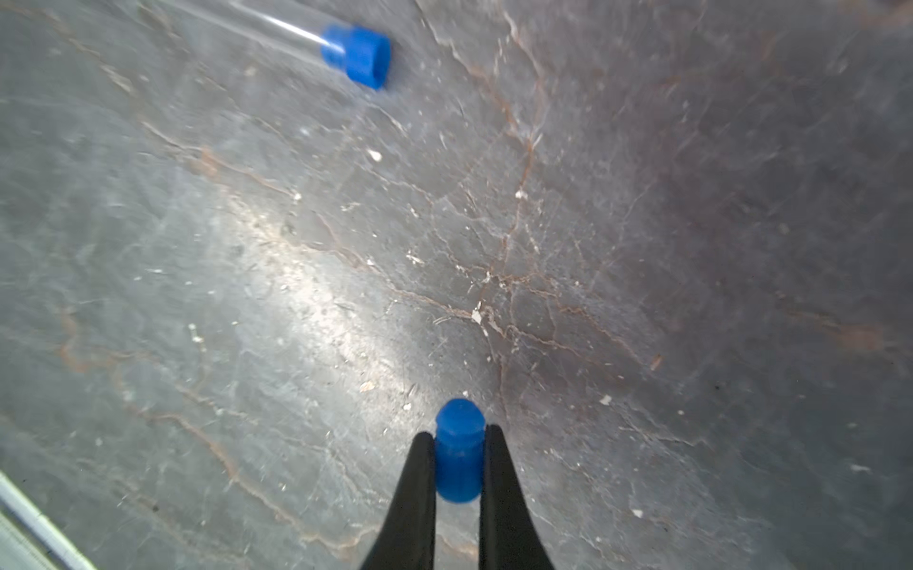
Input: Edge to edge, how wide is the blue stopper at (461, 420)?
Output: 1.3cm
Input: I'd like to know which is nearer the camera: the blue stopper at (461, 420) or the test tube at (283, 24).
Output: the blue stopper
